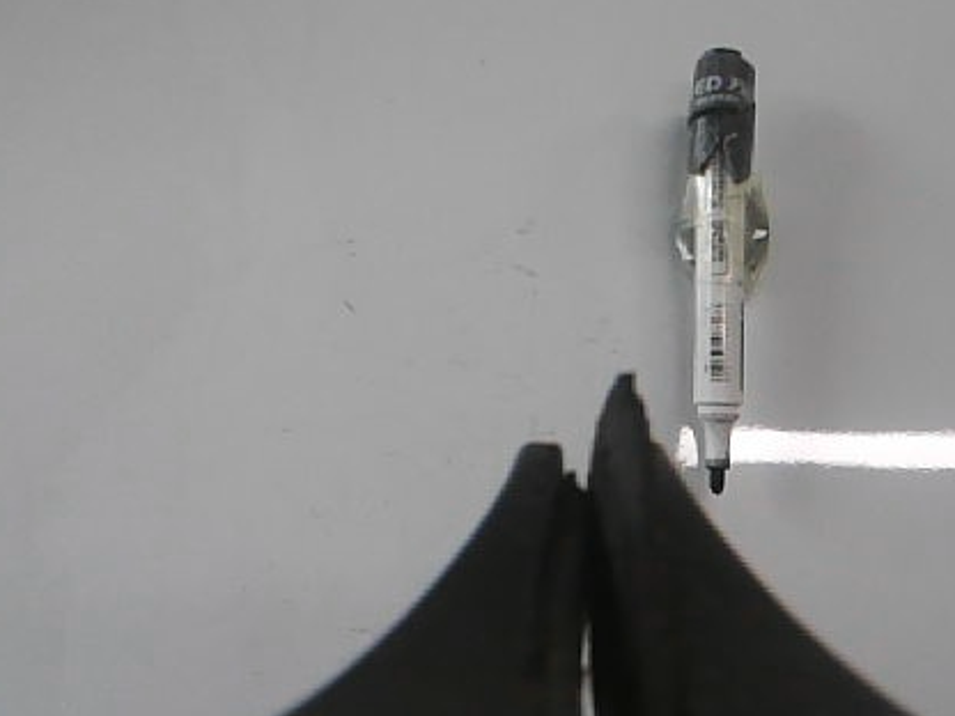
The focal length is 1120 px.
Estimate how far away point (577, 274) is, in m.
0.364
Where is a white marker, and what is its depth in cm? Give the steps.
Position in the image: (724, 212)
Edges: (723, 49), (723, 483)
Apparent span = 483 - 49 = 434 px
Actual span ≈ 13.2 cm
Depth = focal length × actual span / apparent span = 1120 × 13.2 / 434 = 34.1 cm
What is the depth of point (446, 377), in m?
0.357
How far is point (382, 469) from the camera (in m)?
0.350
